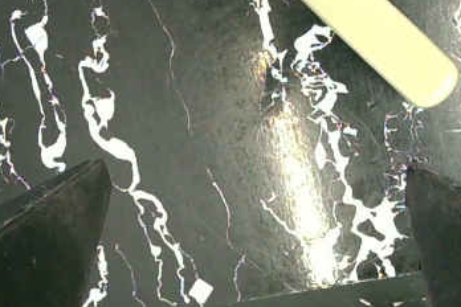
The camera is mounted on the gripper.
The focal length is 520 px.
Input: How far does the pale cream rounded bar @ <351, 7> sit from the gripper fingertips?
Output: I'd put it at 128 mm.
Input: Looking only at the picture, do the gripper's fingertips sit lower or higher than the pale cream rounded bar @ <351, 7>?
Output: In the picture, the gripper's fingertips appear lower than the pale cream rounded bar @ <351, 7>.
